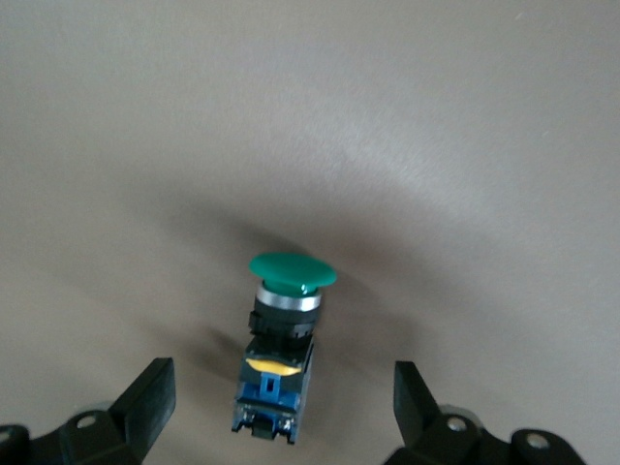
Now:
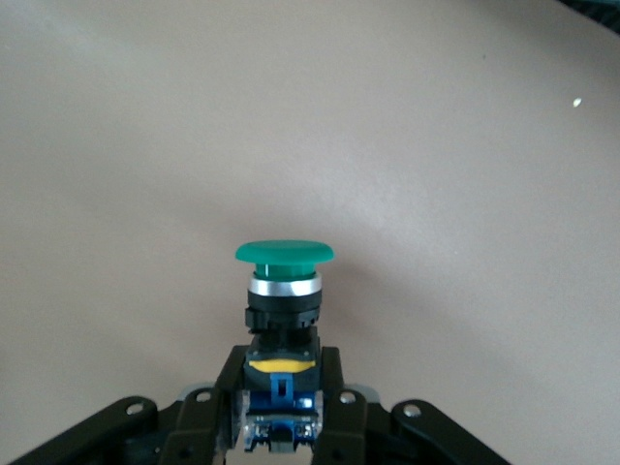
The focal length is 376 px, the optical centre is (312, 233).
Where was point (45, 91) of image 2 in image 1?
out of view
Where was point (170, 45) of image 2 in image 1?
out of view
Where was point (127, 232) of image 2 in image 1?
out of view
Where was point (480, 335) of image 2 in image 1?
[586, 286]
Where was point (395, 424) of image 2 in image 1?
on the gripper
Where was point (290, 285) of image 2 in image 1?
moved
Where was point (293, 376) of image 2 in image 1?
moved
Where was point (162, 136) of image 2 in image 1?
out of view
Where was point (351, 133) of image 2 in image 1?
out of view
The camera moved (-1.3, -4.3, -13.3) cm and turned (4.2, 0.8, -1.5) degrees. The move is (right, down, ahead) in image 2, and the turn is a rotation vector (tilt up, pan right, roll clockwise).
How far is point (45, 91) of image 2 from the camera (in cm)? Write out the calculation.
Match in image 1: out of view, so can't triangulate
Estimated depth ≈ 33.2 cm
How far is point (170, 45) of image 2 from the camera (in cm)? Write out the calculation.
Match in image 1: out of view, so can't triangulate
Estimated depth ≈ 32.0 cm
